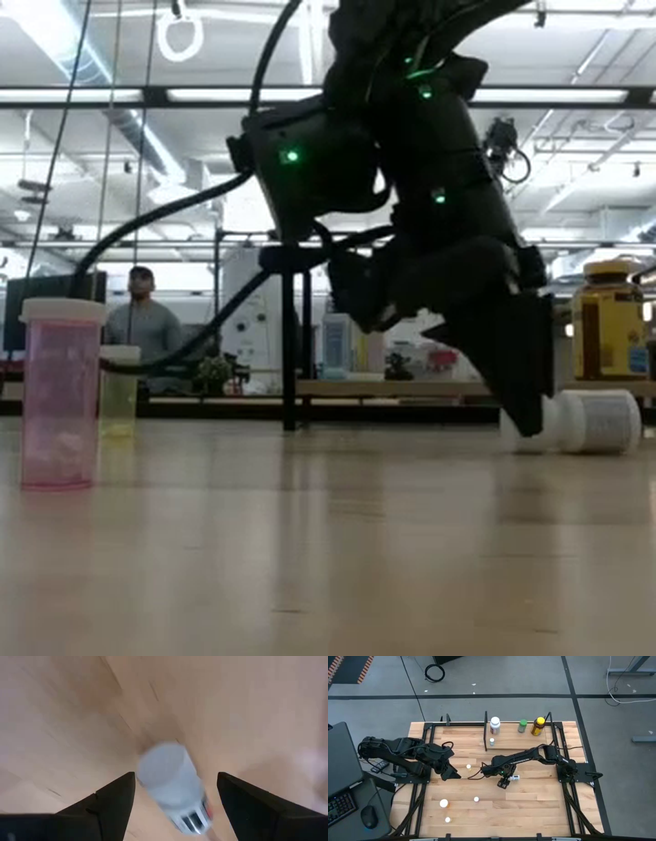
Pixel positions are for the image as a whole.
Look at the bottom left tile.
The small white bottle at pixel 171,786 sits 1 centimeter from the gripper's fingertips.
